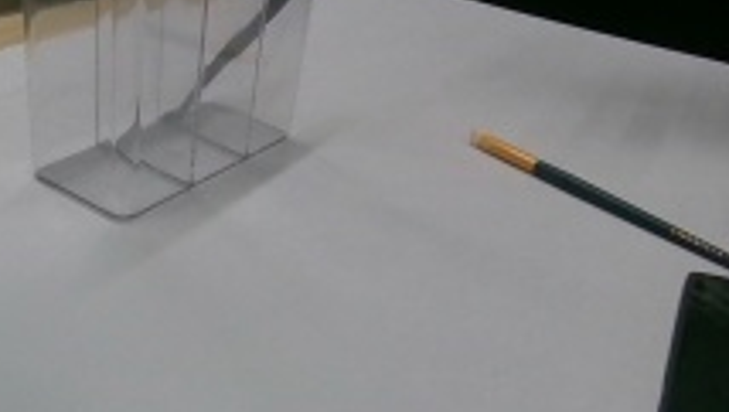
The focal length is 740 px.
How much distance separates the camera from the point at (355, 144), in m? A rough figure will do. 0.40
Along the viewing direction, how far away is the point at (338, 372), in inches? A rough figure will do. 10
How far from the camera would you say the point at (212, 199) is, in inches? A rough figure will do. 13
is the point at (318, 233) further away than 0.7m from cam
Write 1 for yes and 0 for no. 0
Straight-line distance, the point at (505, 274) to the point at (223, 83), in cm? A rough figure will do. 14
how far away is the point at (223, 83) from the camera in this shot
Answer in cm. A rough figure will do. 32
